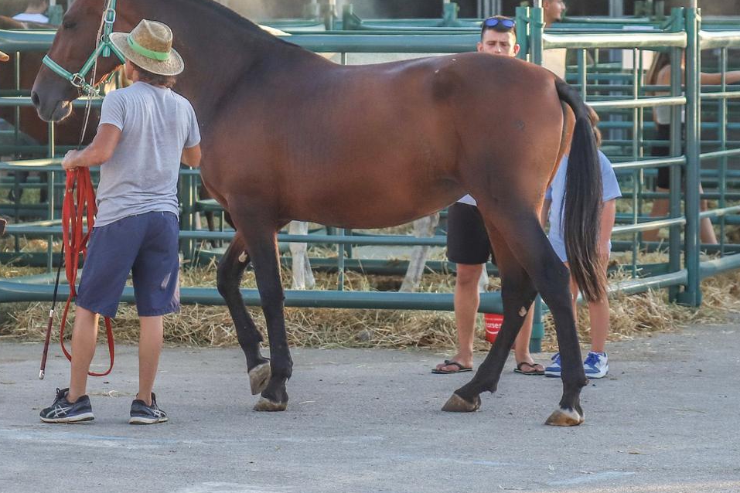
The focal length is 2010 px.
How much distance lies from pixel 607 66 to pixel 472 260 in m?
5.50

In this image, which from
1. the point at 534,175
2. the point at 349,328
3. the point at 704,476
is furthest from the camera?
the point at 349,328

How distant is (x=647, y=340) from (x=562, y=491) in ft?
13.1

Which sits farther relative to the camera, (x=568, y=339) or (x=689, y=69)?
(x=689, y=69)

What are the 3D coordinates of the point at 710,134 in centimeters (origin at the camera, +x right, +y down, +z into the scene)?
(274, -91, 1622)

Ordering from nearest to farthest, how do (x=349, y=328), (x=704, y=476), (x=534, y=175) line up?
(x=704, y=476), (x=534, y=175), (x=349, y=328)

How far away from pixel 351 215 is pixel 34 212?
6247mm

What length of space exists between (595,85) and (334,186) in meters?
6.50

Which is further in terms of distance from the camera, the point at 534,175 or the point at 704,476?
the point at 534,175

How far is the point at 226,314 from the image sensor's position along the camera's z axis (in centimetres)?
1127

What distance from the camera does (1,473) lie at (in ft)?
24.5

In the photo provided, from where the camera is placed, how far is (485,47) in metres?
9.79

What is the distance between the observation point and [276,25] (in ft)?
48.9

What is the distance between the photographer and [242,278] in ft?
37.5

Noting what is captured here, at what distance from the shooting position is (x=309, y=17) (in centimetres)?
1980

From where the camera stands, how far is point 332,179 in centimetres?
917

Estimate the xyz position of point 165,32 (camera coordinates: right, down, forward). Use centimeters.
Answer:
(-86, -90, 843)

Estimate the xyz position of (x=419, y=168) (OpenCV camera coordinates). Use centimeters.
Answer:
(22, -35, 908)

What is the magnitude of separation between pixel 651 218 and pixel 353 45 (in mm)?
3714

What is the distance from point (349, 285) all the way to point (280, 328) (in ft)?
10.7

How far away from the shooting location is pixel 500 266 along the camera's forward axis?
30.2 feet

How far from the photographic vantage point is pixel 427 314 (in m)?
11.4

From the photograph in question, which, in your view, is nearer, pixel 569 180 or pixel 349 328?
pixel 569 180
